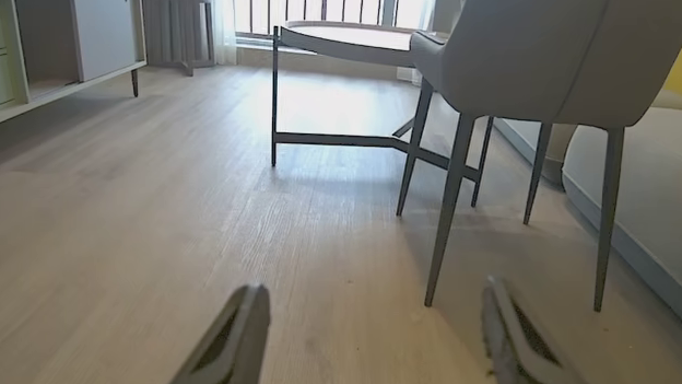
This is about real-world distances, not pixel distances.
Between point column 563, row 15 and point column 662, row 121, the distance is 0.72 m.
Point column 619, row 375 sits 0.93 m from the camera.
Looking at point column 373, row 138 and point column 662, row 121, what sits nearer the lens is point column 662, row 121.
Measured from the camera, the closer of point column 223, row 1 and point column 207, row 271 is point column 207, row 271.
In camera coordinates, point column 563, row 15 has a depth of 0.89 m.
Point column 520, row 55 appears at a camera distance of 0.94 m.
